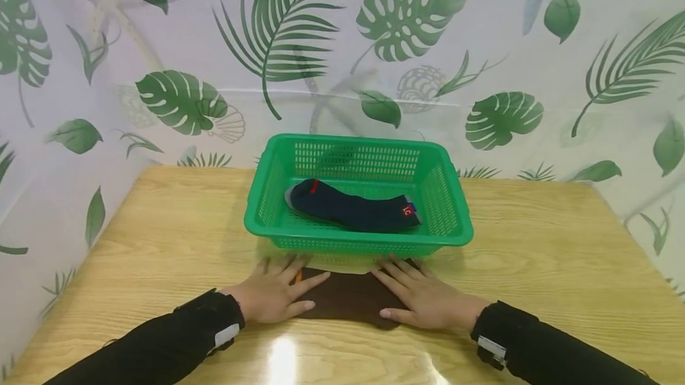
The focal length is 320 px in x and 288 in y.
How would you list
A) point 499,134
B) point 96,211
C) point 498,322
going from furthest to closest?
point 499,134 → point 96,211 → point 498,322

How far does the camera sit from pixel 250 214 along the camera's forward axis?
0.490 metres

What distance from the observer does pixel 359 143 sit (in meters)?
0.656

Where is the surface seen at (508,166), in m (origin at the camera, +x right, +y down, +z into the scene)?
(0.368, -0.064, 0.716)

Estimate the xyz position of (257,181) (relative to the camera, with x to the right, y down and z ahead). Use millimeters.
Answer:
(-142, -20, 541)

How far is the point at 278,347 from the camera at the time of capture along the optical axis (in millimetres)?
451

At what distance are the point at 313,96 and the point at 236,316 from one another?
16.17 inches

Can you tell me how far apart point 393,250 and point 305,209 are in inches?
7.25

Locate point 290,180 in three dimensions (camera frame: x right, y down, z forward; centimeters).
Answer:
(-10.8, -2.9, 68.1)

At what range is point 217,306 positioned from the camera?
0.376 meters

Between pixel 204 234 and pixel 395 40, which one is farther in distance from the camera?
pixel 204 234

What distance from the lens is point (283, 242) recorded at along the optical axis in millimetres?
552

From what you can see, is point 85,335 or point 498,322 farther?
point 85,335

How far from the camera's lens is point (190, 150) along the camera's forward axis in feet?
2.208

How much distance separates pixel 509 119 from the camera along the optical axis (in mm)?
614

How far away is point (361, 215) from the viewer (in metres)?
0.612

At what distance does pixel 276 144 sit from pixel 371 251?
28.3 centimetres

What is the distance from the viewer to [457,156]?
0.693 m

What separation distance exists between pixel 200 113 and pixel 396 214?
0.418 metres

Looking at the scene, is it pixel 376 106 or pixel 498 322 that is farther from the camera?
pixel 376 106

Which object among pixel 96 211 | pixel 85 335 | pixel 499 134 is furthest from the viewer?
pixel 499 134

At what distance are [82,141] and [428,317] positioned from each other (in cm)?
58.0

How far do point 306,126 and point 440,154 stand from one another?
0.880 ft
